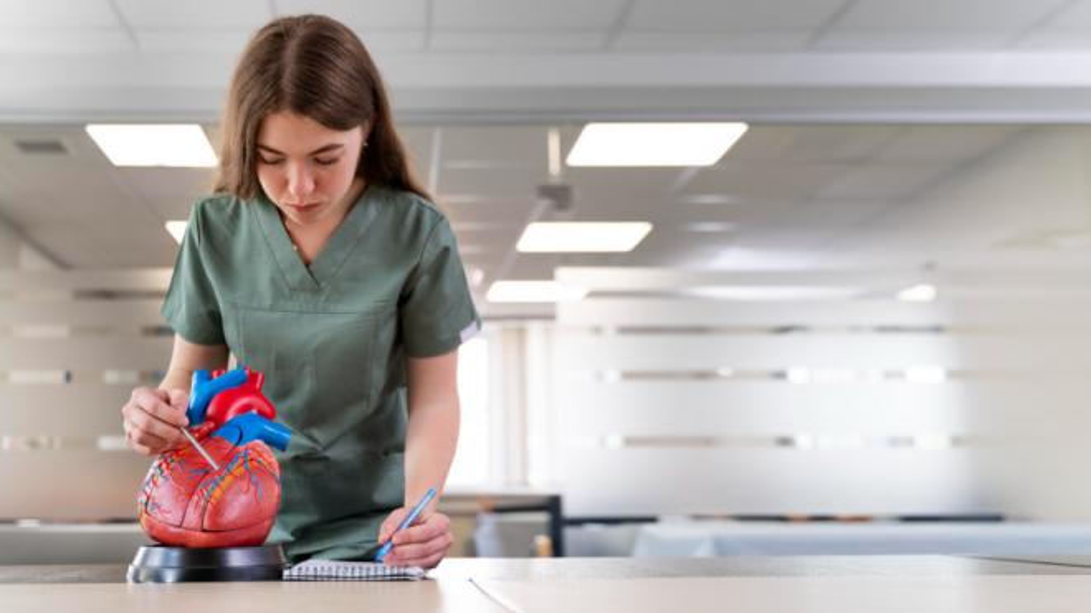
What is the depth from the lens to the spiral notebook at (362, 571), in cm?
86.3
